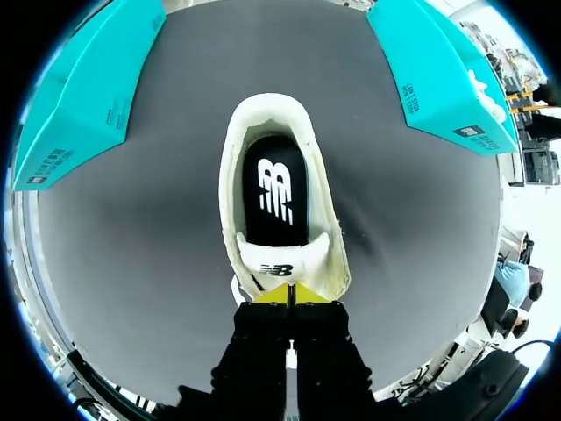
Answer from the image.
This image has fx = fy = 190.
The point at (365, 294) vs the black insole located at (274, 197): is the first one nearer the camera? (yes/no) no
Camera-wise, the point at (393, 132) or the point at (190, 200), which is closer? the point at (190, 200)
So how far away from us is the point at (258, 89) in this picture? 18.3 cm
Which sits closer to the camera, the point at (191, 200) or the point at (411, 287), in this frame? the point at (191, 200)
Has the point at (182, 296) got more than 30 cm of space between it and the camera? (yes/no) no
